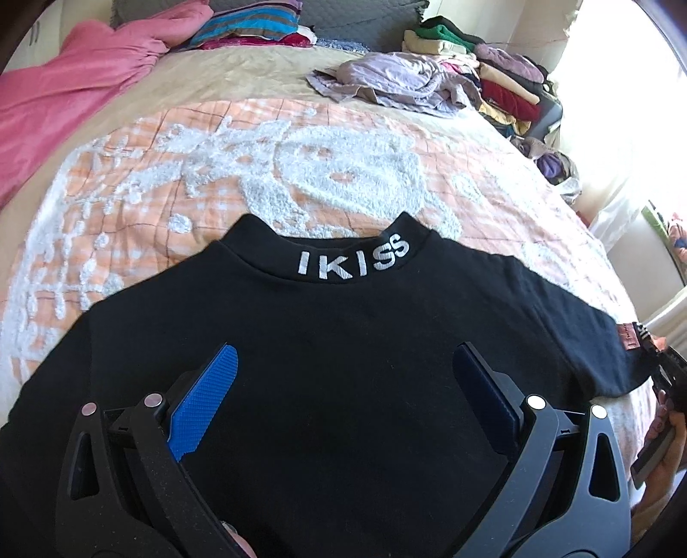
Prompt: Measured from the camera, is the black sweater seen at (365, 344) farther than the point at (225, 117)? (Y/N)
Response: N

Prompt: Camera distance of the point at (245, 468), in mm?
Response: ~95 millimetres

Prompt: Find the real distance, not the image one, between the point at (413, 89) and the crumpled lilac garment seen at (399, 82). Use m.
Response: ~0.045 metres

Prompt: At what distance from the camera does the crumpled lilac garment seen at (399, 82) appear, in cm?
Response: ~51.5 centimetres

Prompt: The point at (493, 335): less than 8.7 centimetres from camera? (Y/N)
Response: N

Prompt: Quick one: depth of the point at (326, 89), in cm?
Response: ~47.3 centimetres

